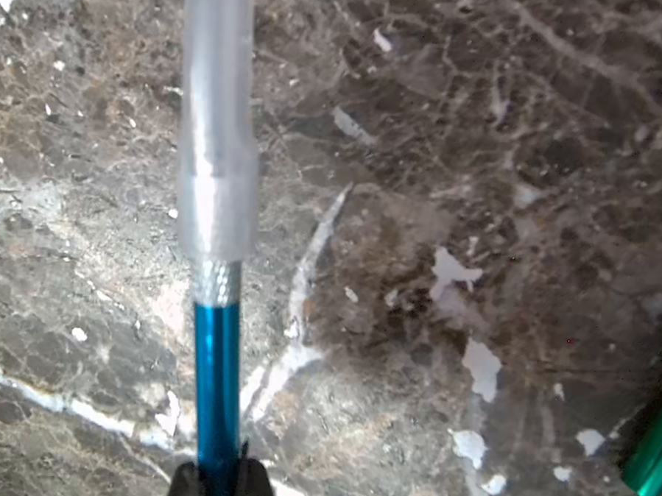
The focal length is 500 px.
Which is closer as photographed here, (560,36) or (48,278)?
(560,36)

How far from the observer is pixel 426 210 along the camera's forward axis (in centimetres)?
13.8

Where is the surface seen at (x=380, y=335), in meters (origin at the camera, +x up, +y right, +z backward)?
(-0.022, 0.012, -0.146)

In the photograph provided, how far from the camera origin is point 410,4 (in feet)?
0.422

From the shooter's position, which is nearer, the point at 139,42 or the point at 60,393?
the point at 139,42

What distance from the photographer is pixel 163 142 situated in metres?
0.140

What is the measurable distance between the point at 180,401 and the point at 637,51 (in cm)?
14.7

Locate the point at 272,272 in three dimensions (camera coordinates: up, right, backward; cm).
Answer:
(-0.6, -1.8, -14.5)

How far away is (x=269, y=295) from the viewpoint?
146 mm

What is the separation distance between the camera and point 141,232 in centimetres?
14.6

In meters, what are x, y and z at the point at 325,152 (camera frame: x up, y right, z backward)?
(0.024, -0.003, -0.137)

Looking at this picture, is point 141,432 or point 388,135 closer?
point 388,135

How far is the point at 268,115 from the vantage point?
0.447 ft

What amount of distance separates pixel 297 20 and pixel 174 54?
36mm

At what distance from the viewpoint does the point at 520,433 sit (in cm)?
14.8

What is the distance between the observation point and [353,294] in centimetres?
14.4

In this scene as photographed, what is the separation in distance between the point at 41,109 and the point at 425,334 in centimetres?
13.2

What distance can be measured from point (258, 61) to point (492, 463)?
118 mm

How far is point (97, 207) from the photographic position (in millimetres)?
146

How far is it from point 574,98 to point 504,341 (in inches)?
2.27

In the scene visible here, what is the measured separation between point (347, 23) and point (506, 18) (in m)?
0.037
